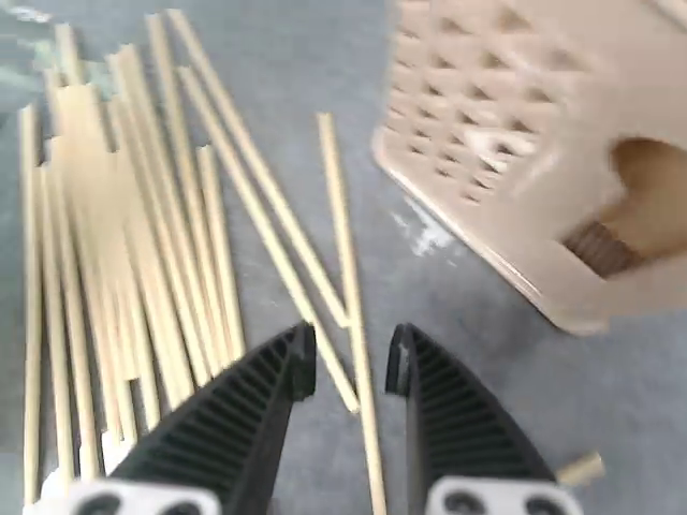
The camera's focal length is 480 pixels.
| which farther point 253,40 vs point 163,279 | Point 253,40 |
| which farther point 320,179 vs point 404,26 | Point 320,179 |
| point 382,284 distance from viewpoint | 0.237 m |
| point 50,187 camera range | 0.240 m |
